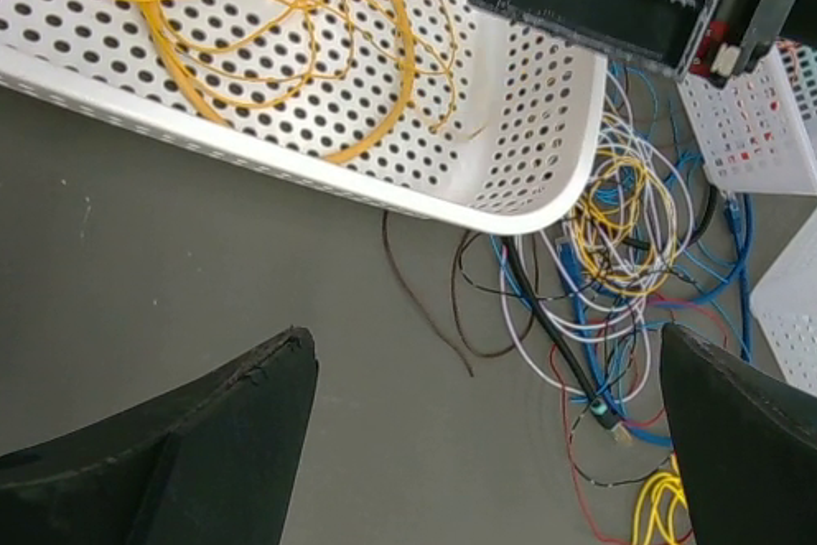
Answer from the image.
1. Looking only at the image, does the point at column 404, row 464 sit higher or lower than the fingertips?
Lower.
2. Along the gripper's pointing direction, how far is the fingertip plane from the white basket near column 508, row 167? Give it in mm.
About 227 mm.
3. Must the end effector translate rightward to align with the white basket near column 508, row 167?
yes
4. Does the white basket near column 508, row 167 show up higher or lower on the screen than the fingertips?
Higher.
